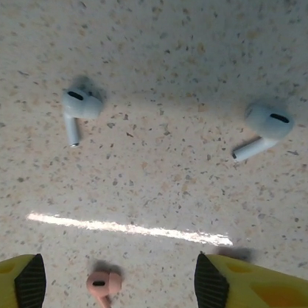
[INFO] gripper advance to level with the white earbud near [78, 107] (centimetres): 8.2
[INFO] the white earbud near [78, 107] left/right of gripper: left
